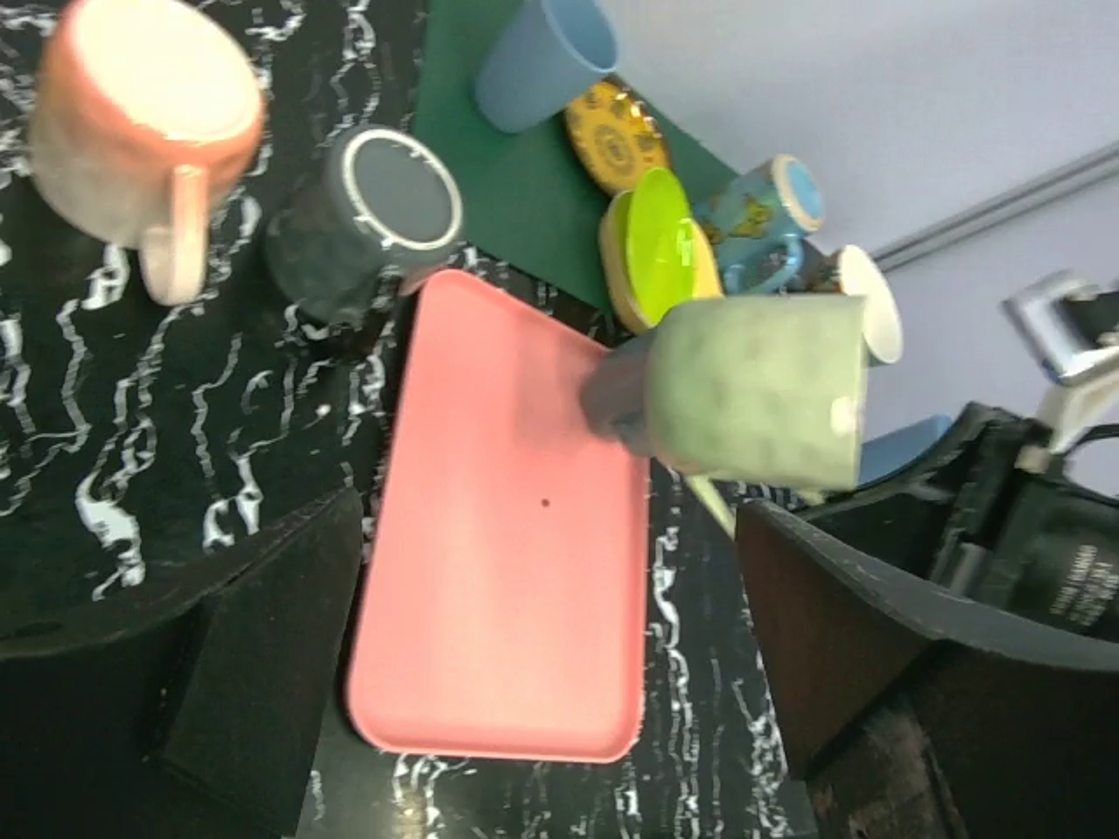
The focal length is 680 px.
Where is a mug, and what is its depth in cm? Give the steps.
Pixel: (759, 388)
Edge pixels: (722, 299), (722, 478)
Apparent span = 478 − 299 = 179 px
Real span ≈ 7.9 cm
Depth = focal length × real span / apparent span = 680 × 7.9 / 179 = 30.0 cm
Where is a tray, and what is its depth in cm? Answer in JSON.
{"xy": [509, 577], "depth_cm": 44.7}
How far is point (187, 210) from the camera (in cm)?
30.3
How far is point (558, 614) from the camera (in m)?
0.47
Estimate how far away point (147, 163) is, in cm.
29.0
